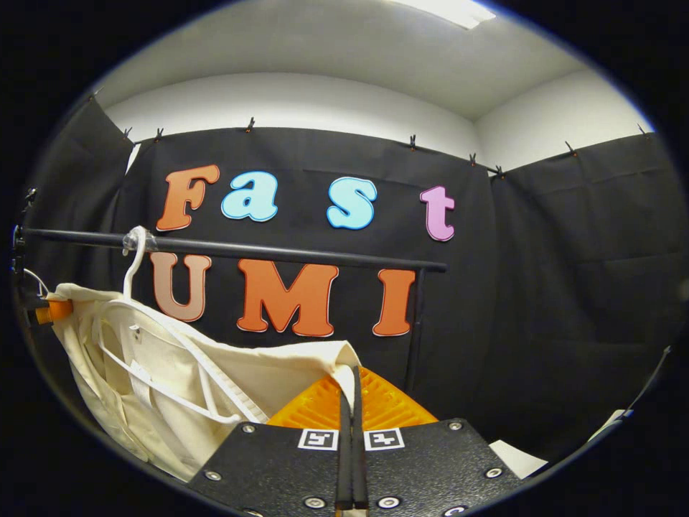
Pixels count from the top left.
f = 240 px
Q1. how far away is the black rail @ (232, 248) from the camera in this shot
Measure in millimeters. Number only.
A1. 242

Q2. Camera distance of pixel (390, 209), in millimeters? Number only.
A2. 933

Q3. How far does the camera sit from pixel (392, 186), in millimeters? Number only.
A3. 948

